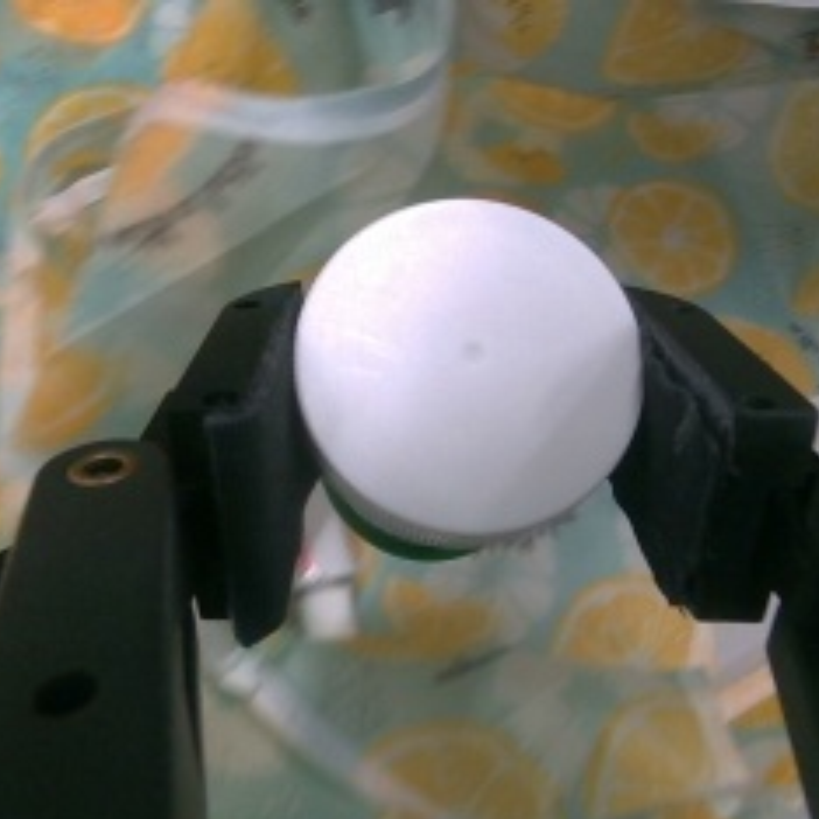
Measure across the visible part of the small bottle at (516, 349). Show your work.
Actual size: about 3.8 cm
Edge pixels: (310, 427), (631, 307)
Size in the image = sqrt((631 - 310)^2 + (427 - 307)^2) = 343 px
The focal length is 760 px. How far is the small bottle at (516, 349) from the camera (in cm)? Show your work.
Depth = focal length * actual size / size in the image = 760 * 3.8 / 343 = 8.4 cm
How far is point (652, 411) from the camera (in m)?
0.084
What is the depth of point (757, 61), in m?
0.214
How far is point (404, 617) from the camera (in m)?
0.219
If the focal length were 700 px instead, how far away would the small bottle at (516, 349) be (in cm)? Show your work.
Depth = focal length * actual size / size in the image = 700 * 3.8 / 343 = 7.8 cm
